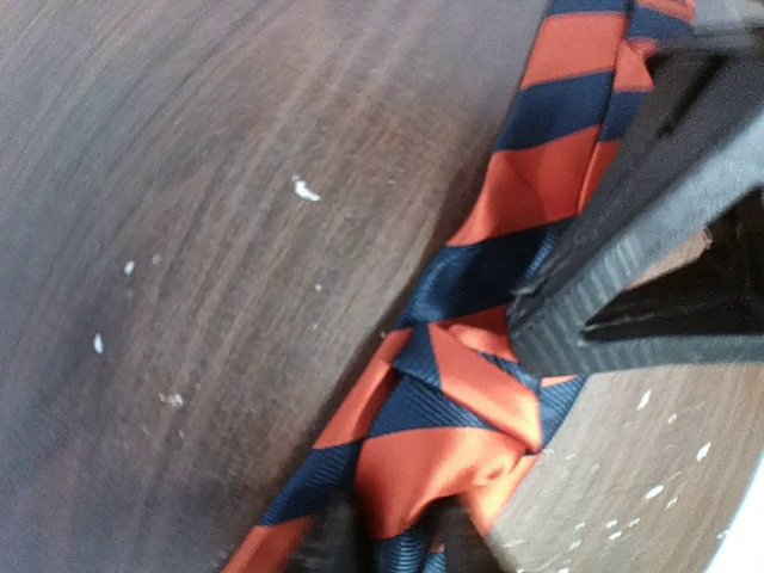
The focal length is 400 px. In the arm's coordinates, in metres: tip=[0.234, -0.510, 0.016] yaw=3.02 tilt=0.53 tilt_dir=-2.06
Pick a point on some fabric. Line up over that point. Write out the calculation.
Fabric: at (444, 418)
Going straight down, the gripper lands at: (396, 507)
Offset right in the image ≈ 0.007 m
Offset up in the image ≈ 0.027 m
Image right, in the arm's axes = (cos(yaw), sin(yaw)) = (cos(3.02), sin(3.02)) = (-0.993, 0.121)
Image up, in the arm's axes = (-sin(yaw), cos(yaw)) = (-0.121, -0.993)
Move = offset right × image right + offset up × image up = 0.007 × (-0.993, 0.121) + 0.027 × (-0.121, -0.993) = (-0.010, -0.026) m
New position = tip + move = (0.234, -0.510) + (-0.010, -0.026) = (0.224, -0.536) m
Length of the move = √((-0.010)² + (-0.026)²) = 0.028 m
Lined up before the move (within 0.02 m)? 0.028 ≥ 0.02, so no
